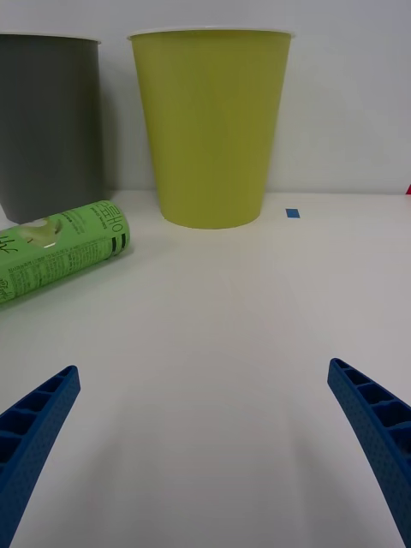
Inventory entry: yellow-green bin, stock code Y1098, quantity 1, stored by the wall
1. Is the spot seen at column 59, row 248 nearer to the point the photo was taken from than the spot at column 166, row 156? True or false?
true
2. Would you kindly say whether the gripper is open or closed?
Open
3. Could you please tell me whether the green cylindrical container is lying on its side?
Yes, it is
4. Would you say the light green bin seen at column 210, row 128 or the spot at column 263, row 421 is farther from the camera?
The light green bin seen at column 210, row 128 sits farther back.
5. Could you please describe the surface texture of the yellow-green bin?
Smooth and plain
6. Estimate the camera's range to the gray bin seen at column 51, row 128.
Roughly 42.3 cm.
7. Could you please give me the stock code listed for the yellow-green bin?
Y1098
